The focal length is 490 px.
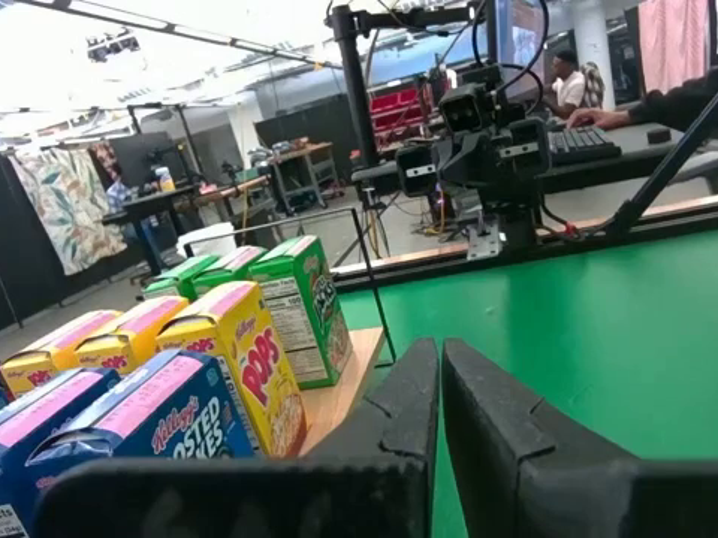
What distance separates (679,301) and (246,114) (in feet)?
18.030

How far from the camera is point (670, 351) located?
1.336ft

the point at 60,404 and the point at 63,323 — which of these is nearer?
the point at 60,404

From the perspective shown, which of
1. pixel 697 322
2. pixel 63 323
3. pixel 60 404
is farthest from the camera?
pixel 63 323

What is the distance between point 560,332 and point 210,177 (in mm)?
5310

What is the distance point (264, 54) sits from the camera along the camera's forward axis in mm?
5226

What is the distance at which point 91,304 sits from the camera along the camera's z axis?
5.215 m

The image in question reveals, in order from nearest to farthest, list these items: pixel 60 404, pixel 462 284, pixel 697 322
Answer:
pixel 60 404 < pixel 697 322 < pixel 462 284

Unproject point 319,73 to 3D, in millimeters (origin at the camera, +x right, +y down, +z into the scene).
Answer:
(-425, -2157, 5407)

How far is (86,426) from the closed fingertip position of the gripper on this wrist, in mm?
151

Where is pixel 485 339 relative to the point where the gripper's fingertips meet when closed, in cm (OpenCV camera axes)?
(12.2, 5.8, 41.6)

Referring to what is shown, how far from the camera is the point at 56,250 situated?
5.506 metres

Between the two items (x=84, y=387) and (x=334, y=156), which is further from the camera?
(x=334, y=156)

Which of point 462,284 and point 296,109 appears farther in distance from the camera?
point 296,109

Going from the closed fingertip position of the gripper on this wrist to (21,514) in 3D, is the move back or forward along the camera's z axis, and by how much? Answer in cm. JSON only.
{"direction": "forward", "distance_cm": 8.8}

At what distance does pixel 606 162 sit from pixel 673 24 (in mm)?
5268

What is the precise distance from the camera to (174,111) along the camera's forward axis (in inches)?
208.03

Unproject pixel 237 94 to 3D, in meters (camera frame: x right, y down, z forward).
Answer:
(-1.302, -1.882, 5.344)

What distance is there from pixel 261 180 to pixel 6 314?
111.71 inches

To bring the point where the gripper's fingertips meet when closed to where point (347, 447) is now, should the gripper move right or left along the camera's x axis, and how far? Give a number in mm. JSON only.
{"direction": "left", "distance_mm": 20}

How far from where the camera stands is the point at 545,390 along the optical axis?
409mm

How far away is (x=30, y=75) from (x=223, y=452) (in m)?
6.051

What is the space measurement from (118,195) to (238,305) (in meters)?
4.497

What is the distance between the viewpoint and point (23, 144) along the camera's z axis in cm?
528.6

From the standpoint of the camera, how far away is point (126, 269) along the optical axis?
6239 mm

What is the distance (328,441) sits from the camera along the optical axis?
0.208ft

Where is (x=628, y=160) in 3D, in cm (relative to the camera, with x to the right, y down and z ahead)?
(58.7, -23.6, 100.8)
